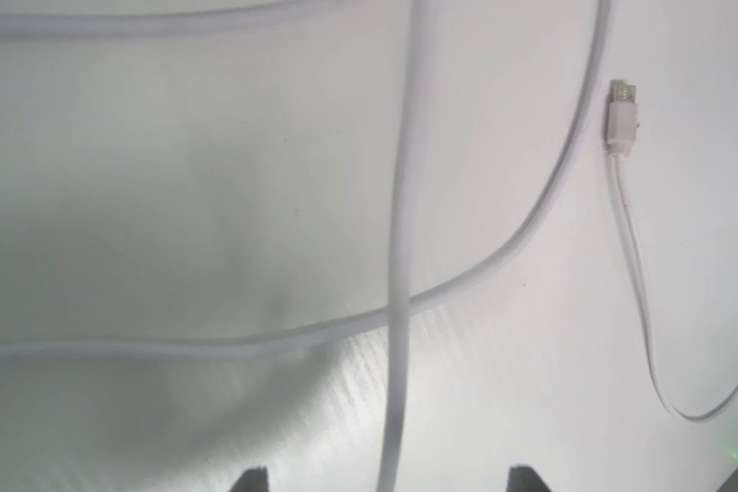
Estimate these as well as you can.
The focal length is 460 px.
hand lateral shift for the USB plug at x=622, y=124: 3.5 inches to the right
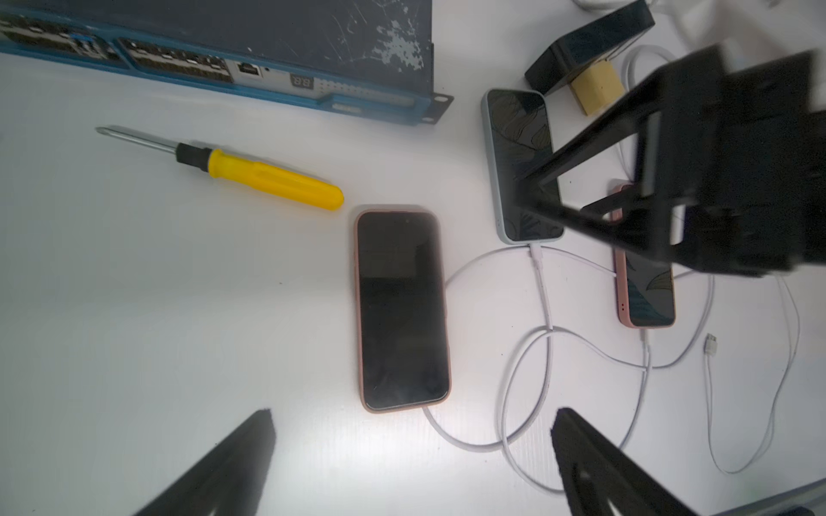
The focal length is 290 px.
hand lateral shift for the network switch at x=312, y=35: 2.8 inches to the left
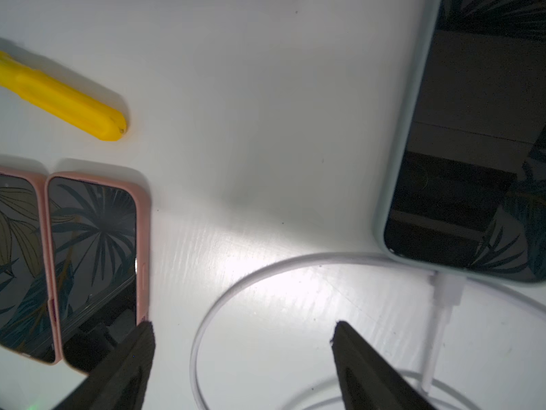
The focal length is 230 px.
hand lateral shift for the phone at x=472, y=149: 3.8 inches to the right
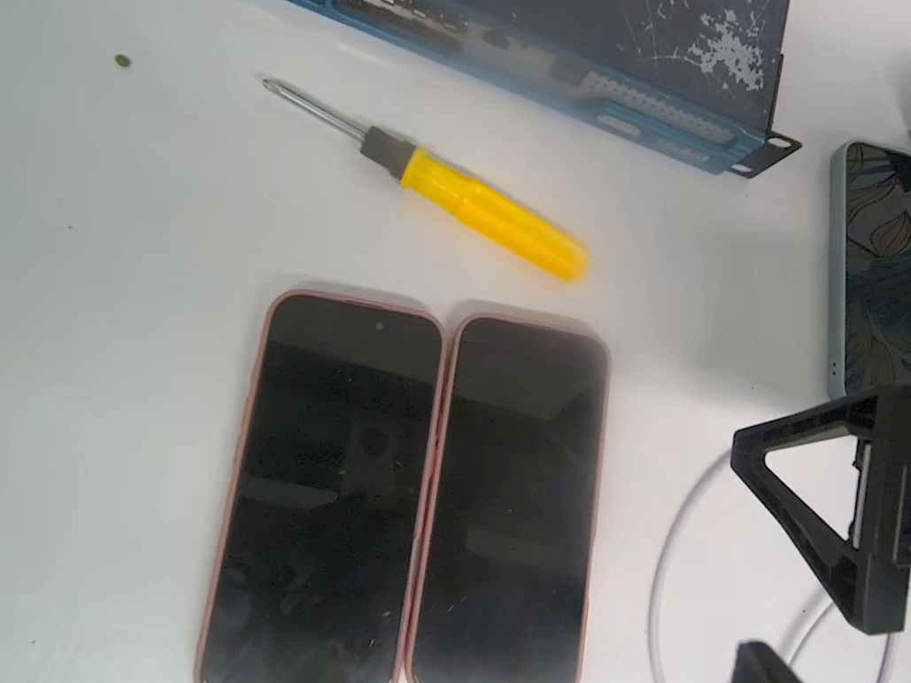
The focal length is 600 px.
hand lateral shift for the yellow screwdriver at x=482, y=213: 0.9 inches to the left
